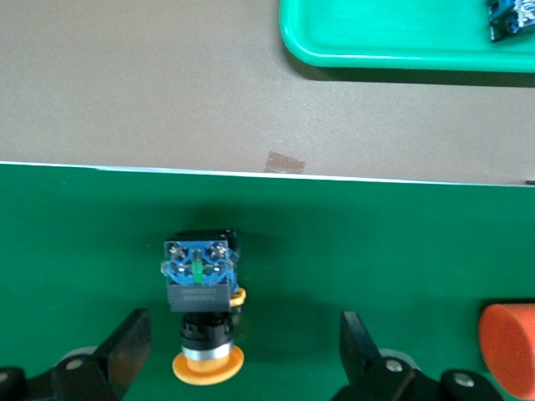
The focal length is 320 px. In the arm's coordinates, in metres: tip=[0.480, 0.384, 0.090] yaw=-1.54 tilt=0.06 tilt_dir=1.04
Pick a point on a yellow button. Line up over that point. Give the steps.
Yellow button: pixel (200, 305)
Going straight down, the gripper lands at: (253, 298)
Gap right in the image ≈ -0.024 m
Gap up in the image ≈ 0.009 m, ignoring height (the point only appears below the landing spot because of the viewpoint)
Image right, in the arm's axes = (cos(yaw), sin(yaw)) = (cos(-1.54), sin(-1.54)) = (0.031, -1.000)
Image up, in the arm's axes = (-sin(yaw), cos(yaw)) = (1.000, 0.031)
Move = gap right × image right + gap up × image up = -0.024 × (0.031, -1.000) + 0.009 × (1.000, 0.031) = (0.008, 0.024) m
Goal = tip + move = (0.480, 0.384) + (0.008, 0.024) = (0.488, 0.408) m
Length of the move = √(0.008² + 0.024²) = 0.025 m
Lined up already (within 0.02 m)? 0.025 ≥ 0.02, so no
